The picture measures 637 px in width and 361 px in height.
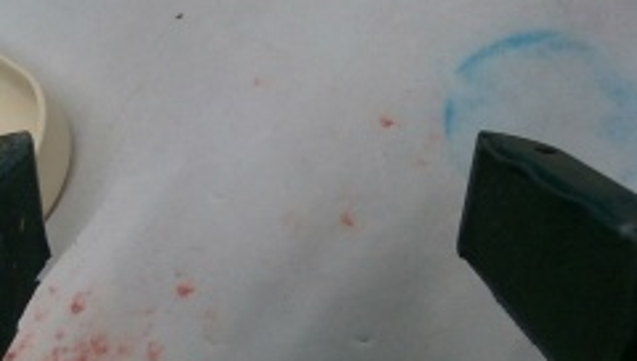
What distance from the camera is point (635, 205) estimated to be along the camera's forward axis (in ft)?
0.258

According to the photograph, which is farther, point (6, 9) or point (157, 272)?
point (6, 9)

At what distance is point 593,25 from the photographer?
0.157 metres

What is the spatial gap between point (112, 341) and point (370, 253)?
0.071 meters

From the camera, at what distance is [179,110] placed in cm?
17.4

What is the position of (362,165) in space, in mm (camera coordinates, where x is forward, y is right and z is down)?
(153, 11, -4)

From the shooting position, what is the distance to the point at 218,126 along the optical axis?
0.169m

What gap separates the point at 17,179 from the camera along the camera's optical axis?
0.093m

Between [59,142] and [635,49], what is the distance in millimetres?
154

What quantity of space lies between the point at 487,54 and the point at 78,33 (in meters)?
0.138

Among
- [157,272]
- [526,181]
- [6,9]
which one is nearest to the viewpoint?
[526,181]

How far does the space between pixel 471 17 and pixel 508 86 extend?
25 mm

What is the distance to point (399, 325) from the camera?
133 millimetres

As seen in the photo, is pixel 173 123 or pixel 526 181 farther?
pixel 173 123

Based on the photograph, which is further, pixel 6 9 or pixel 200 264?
pixel 6 9

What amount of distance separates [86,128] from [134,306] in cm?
6.6

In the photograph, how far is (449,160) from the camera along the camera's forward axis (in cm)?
14.9

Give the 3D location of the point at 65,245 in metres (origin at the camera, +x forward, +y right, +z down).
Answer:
(0.161, -0.075, 0.019)

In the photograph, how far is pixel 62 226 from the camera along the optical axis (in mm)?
164

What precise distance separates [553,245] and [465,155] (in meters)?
0.066

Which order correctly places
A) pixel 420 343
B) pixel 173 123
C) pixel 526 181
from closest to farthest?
pixel 526 181, pixel 420 343, pixel 173 123

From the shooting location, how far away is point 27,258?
0.318ft

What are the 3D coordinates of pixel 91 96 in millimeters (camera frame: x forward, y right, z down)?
(186, -76, -28)
